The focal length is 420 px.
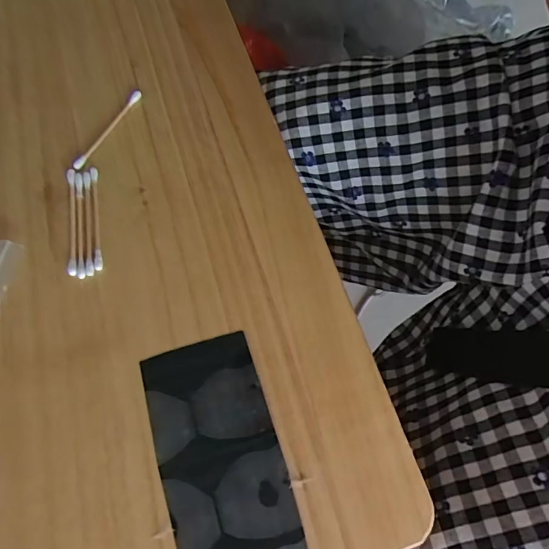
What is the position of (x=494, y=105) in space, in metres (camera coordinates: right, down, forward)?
(0.141, -0.108, 0.271)

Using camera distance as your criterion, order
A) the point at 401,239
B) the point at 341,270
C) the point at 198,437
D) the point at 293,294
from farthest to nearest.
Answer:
the point at 341,270, the point at 401,239, the point at 293,294, the point at 198,437

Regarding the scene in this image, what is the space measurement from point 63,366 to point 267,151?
0.597 ft

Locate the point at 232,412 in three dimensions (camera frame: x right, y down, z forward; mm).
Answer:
(-22, 74, 227)

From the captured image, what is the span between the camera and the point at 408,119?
0.945 feet

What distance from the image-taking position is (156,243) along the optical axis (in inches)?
10.23

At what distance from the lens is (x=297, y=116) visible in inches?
11.94

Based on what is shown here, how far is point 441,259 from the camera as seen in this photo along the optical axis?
1.012 feet

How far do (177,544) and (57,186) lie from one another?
0.716 feet

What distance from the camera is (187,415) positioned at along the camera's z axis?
22.5cm

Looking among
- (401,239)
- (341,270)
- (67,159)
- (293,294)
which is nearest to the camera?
(293,294)

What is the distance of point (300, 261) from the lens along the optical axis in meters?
0.26

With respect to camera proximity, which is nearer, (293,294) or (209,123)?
(293,294)

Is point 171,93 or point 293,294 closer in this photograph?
point 293,294

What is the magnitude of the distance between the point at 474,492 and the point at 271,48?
2.805 ft

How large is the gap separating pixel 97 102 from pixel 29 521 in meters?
0.26

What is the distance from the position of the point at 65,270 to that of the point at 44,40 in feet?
0.62

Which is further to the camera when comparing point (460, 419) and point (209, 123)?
point (209, 123)

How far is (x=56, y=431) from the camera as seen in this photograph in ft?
0.72

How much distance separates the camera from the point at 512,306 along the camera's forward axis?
0.28 metres

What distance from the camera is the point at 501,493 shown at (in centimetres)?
22.7

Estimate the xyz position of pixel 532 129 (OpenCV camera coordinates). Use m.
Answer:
(0.161, -0.090, 0.264)

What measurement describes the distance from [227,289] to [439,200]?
0.17m
